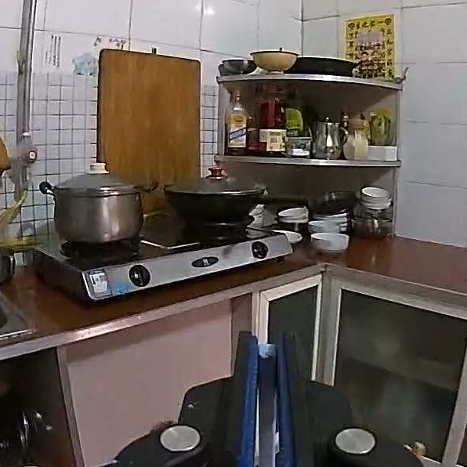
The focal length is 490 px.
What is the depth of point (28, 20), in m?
1.263
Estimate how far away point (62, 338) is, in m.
0.913
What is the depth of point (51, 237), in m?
1.353
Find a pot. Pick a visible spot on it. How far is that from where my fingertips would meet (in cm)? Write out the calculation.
Where the fingertips would meet: at (264, 354), depth ~ 13.1 cm
Pot: at (98, 207), depth ~ 115.5 cm
Forward = object depth - fingertip depth = 115.5 - 13.1 = 102.4 cm
Right of the fingertips ~ -41.4 cm
Down from the fingertips ~ -8.5 cm
Straight-line distance = sqrt(forward**2 + right**2 + down**2) = sqrt(102.4**2 + (-41.4)**2 + (-8.5)**2) = 110.8 cm
